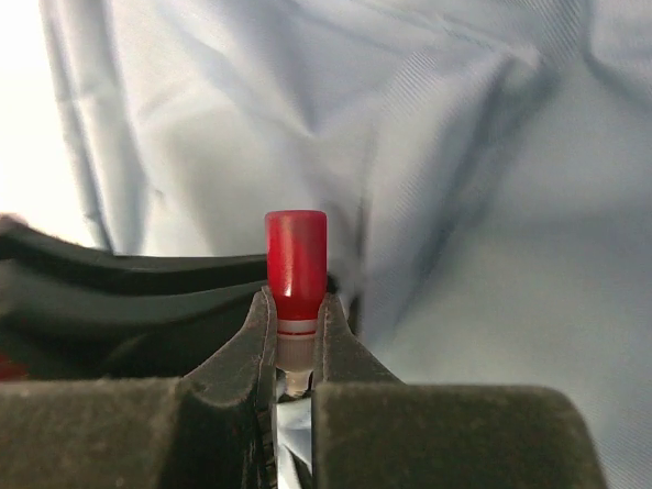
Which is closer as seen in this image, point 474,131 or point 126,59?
point 474,131

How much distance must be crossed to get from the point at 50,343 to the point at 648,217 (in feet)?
0.56

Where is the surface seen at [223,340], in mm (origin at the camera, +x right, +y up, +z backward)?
(-37, -34, -154)

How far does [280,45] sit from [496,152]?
0.09 metres

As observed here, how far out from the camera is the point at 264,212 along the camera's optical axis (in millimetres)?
198

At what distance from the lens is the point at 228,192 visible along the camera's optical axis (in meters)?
0.20

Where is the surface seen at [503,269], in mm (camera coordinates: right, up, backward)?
(63, -9, -153)

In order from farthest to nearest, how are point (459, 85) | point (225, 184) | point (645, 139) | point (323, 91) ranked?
1. point (225, 184)
2. point (323, 91)
3. point (459, 85)
4. point (645, 139)

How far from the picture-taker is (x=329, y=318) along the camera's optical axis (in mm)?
116

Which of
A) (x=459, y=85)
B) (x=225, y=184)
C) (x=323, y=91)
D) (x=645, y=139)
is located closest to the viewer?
(x=645, y=139)

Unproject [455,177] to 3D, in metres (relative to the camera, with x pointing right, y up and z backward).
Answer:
(0.045, 0.023, -0.149)

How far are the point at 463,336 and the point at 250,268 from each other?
8.8 centimetres

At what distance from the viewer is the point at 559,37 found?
0.12 m

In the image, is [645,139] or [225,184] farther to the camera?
[225,184]

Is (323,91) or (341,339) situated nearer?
(341,339)

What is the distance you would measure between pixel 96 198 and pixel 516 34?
0.29 meters

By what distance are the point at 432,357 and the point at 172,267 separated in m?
0.11

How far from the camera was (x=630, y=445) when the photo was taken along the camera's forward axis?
0.14 meters

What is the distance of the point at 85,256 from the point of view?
0.455ft

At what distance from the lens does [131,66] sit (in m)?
0.21

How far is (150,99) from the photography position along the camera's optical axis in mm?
210

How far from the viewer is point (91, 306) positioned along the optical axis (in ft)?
0.40

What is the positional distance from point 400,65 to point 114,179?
0.680 feet
